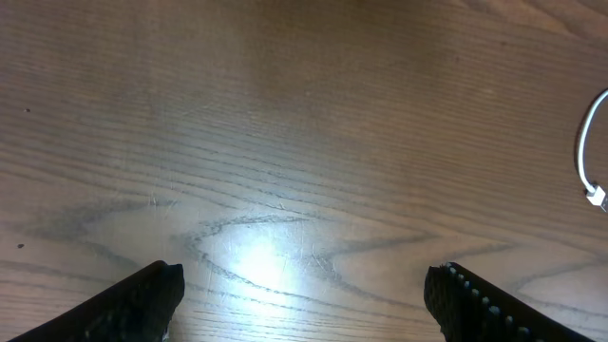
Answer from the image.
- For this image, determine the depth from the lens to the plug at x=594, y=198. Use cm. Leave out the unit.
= 28.2
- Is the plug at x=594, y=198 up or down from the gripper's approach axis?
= down
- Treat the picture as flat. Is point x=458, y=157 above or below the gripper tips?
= above
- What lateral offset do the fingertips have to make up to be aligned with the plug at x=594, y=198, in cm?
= right 26.6
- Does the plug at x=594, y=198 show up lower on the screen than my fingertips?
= no
